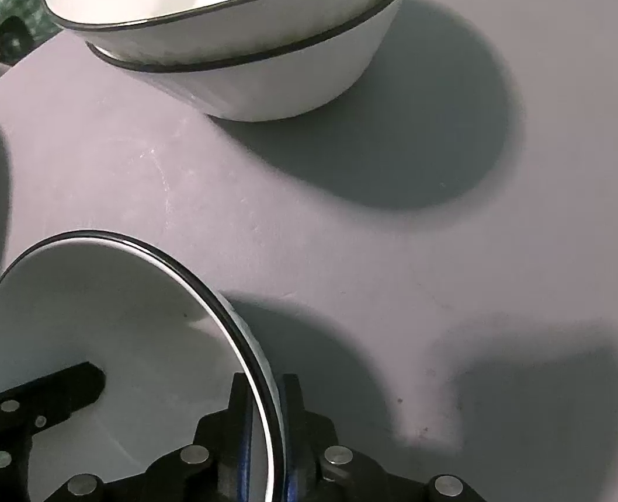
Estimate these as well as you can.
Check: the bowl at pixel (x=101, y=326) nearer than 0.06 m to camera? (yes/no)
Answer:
no
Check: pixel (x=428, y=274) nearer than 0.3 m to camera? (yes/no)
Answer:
yes
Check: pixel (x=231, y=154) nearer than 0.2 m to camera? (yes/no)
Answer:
yes
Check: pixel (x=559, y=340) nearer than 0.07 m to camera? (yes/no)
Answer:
no
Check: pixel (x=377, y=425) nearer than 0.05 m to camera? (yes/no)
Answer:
no
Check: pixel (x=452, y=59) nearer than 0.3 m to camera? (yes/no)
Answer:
yes
